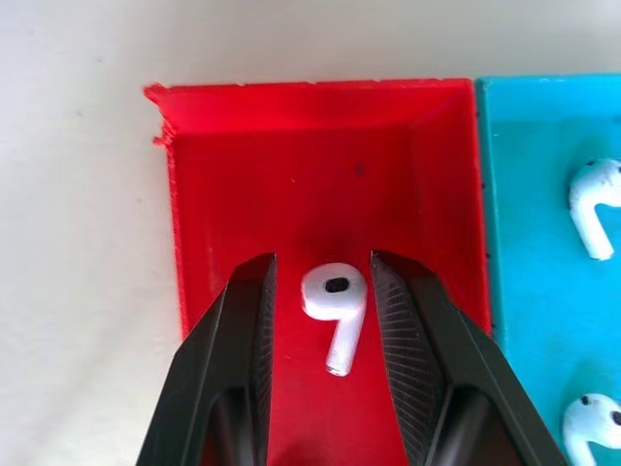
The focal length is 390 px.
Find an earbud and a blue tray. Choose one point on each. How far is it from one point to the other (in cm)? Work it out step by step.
Earbud: pixel (333, 286), depth ≈ 10.9 cm
Blue tray: pixel (541, 295), depth ≈ 13.7 cm
Difference in the image plane ≈ 7.8 cm
Depth difference = 13.7 − 10.9 = 2.8 cm
Total distance = √(difference in the image plane² + depth difference²) = √(7.8² + 2.8²) = 8.3 cm
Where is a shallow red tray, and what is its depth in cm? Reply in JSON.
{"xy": [257, 154], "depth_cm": 11.7}
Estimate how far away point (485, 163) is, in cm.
11.0
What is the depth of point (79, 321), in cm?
12.1
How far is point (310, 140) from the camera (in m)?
0.12
